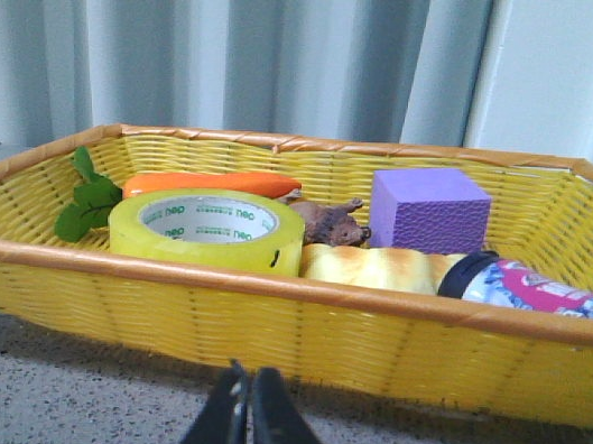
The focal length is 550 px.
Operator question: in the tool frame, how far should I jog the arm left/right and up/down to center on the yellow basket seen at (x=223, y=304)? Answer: left 0.4 inches and down 1.0 inches
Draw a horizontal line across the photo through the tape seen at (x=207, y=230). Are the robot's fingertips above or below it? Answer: below
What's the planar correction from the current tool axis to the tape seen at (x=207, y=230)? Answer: left 0.9 inches and down 1.5 inches
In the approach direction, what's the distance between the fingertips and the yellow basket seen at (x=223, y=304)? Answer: about 4.0 inches
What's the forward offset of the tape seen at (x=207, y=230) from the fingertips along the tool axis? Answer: about 9.6 inches
